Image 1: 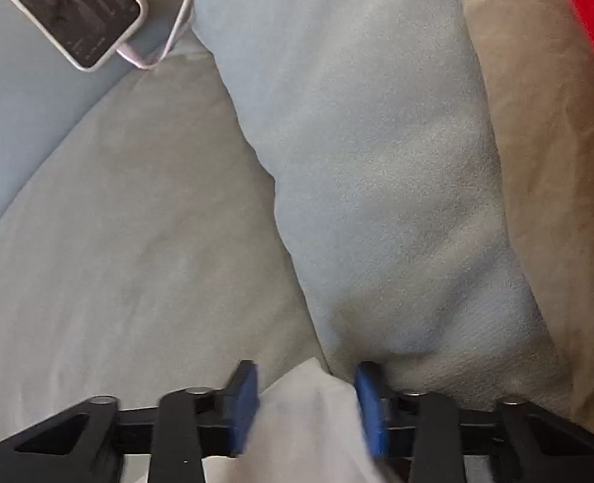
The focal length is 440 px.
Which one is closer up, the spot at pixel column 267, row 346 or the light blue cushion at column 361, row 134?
the light blue cushion at column 361, row 134
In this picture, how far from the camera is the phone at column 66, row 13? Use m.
approximately 0.295 m
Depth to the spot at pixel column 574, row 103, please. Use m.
approximately 0.082 m
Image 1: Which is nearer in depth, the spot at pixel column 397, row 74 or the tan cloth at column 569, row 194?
the tan cloth at column 569, row 194
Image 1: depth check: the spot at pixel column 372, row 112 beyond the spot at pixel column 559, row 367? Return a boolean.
true
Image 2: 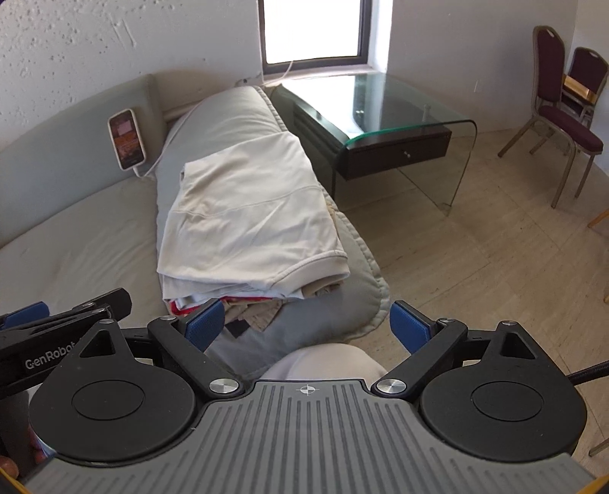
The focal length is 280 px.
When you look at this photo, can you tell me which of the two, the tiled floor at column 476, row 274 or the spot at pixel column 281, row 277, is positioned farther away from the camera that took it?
the tiled floor at column 476, row 274
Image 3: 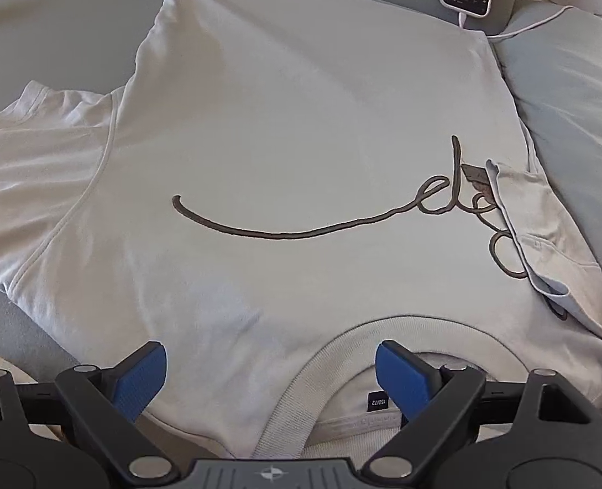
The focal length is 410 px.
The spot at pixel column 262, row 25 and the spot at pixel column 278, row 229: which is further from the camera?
the spot at pixel column 262, row 25
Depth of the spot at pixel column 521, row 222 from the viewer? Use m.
approximately 0.272 m
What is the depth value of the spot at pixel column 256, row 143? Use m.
approximately 0.271 m
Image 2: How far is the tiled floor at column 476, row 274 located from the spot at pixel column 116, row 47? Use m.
approximately 1.388 m
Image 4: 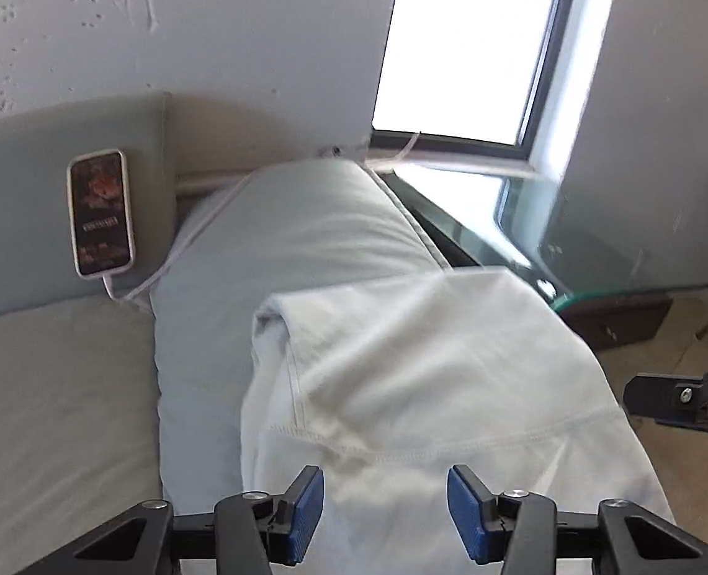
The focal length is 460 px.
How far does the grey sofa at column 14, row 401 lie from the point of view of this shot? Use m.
approximately 0.358 m
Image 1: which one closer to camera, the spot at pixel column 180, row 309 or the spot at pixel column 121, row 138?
the spot at pixel column 180, row 309
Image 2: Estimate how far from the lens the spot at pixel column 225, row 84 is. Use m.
approximately 0.787 m
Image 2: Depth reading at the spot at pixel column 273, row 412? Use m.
approximately 0.049 m
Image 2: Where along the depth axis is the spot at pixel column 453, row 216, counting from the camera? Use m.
approximately 1.064 m
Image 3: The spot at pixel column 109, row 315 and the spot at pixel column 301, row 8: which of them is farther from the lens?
the spot at pixel column 301, row 8
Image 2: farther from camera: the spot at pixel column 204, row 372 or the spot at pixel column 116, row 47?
the spot at pixel column 116, row 47
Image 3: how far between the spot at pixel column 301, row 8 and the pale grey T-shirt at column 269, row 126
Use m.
approximately 0.250 m
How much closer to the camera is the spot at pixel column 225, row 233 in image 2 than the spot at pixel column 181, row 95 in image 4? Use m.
0.301 m
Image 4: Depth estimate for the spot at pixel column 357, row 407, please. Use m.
approximately 0.232 m
